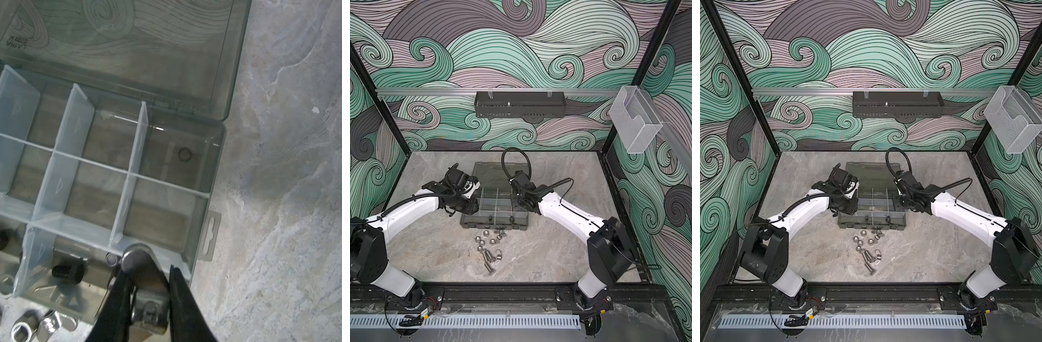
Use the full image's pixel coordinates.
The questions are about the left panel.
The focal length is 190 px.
The silver fastener located at (135,260) and the black screw located at (67,270) sit about 161 millimetres from each other.
The depth of the black screw located at (67,270) is 195 millimetres.
Point (120,63) sits 236 millimetres from the camera.
